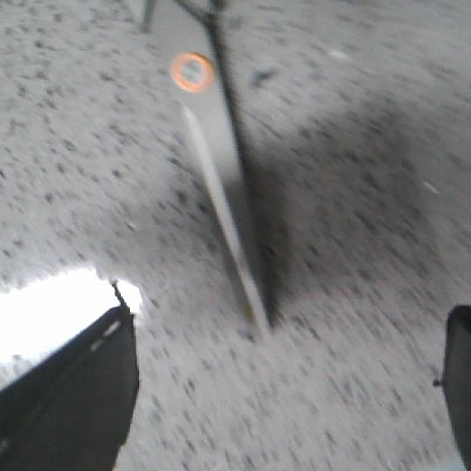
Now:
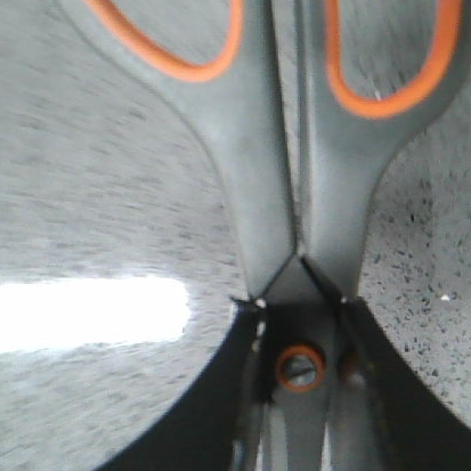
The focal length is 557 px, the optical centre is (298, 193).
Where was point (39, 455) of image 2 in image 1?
out of view
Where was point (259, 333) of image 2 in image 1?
on the gripper
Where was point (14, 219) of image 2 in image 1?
out of view
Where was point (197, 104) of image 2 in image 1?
moved
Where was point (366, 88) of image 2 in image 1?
out of view
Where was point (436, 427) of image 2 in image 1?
on the gripper
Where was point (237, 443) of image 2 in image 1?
on the gripper
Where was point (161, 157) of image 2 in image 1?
out of view
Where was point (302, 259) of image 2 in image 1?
moved
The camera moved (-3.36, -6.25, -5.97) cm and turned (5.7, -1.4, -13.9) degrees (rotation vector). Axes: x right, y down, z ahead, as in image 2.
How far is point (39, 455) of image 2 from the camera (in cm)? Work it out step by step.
Match in image 1: out of view, so can't triangulate
Depth ≈ 22.6 cm
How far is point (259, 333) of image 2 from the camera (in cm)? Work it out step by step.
Match in image 1: it moves with the camera, so can't triangulate
Depth ≈ 10.3 cm
